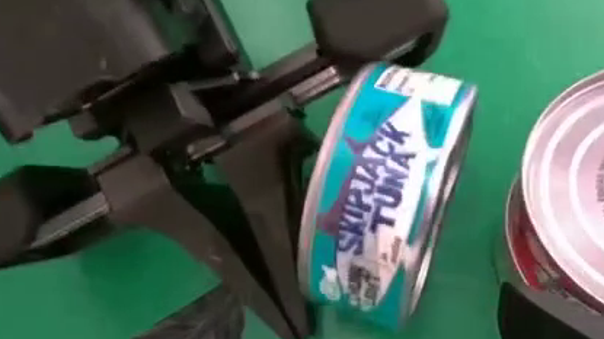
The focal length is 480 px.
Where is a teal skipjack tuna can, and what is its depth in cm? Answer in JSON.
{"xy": [382, 207], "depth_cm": 12.4}
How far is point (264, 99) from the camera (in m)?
0.164
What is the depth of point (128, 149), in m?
0.153
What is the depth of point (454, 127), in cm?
12.4
